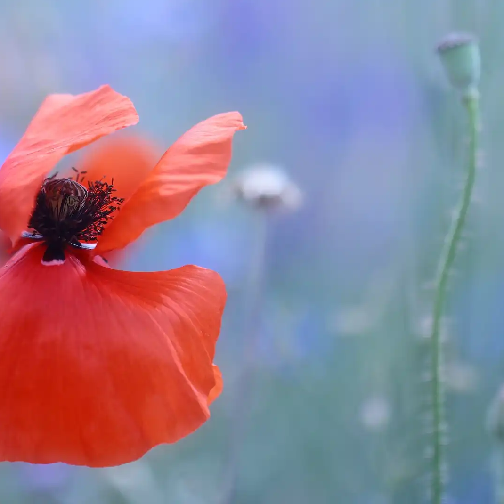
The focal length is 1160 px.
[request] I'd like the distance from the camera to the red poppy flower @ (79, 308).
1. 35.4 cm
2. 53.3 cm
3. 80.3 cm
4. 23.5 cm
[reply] 4.
